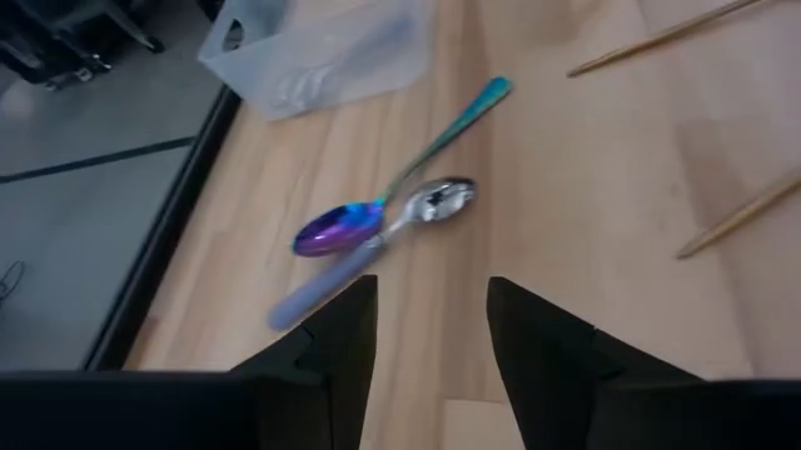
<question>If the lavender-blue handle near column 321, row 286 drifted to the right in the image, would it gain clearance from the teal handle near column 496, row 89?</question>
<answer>No</answer>
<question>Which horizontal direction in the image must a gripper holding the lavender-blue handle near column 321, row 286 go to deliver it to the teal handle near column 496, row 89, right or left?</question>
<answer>Right</answer>
